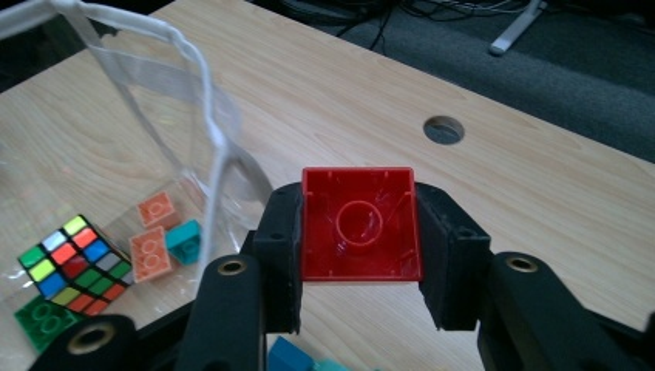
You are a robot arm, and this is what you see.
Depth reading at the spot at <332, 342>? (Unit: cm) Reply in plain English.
From where the picture was taken, the spot at <332, 342> is about 27.8cm away.
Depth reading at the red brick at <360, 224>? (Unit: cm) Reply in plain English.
From where the picture was taken, the red brick at <360, 224> is about 9.7cm away.
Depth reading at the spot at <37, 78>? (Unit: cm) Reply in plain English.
From where the picture was taken, the spot at <37, 78> is about 49.8cm away.
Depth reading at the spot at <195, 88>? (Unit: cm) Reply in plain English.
From where the picture was taken, the spot at <195, 88> is about 24.1cm away.
